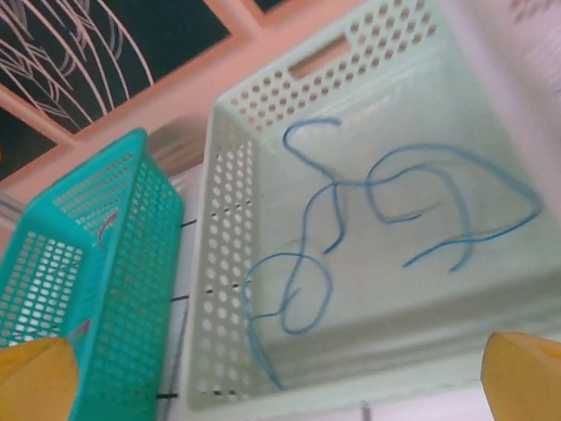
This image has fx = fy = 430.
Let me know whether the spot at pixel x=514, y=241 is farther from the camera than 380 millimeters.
nope
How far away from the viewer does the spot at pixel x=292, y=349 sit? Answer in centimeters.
The camera is 34.7 centimeters from the spot at pixel x=292, y=349.
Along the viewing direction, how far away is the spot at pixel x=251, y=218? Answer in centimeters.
The depth is 42.7 centimeters.
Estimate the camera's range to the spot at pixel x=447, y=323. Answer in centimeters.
Maybe 28.8 centimeters.
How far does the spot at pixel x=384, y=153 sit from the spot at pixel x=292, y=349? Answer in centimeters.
Somewhere around 19.1 centimeters.
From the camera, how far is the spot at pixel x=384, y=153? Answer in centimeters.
About 39.4 centimeters.
